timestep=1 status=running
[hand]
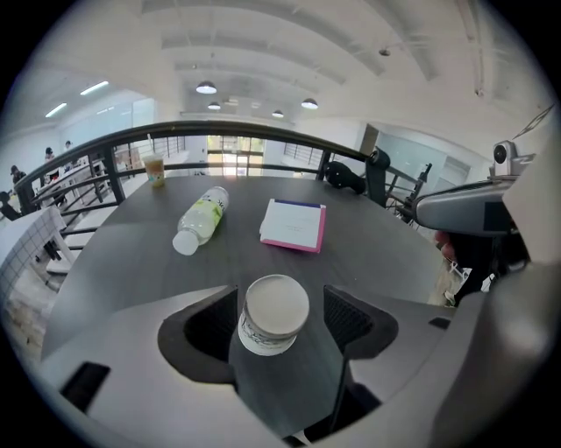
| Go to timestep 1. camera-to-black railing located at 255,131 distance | 63.9 cm. |
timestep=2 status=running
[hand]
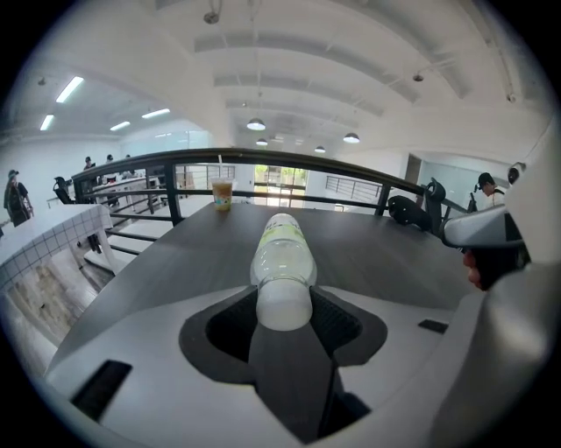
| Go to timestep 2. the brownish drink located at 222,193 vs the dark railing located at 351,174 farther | The dark railing. |
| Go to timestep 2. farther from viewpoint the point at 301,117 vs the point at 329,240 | The point at 301,117. |
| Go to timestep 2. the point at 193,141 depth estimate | 385.6 cm. |
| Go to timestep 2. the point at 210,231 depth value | 33.8 cm. |
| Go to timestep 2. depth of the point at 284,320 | 7.9 cm. |
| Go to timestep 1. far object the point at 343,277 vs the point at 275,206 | The point at 275,206. |
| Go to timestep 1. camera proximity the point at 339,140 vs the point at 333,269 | The point at 333,269. |
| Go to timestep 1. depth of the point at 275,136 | 69.5 cm. |
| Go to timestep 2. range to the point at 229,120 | 462.6 cm. |
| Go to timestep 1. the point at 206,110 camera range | 440.4 cm. |
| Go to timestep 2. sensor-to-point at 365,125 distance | 414.2 cm. |
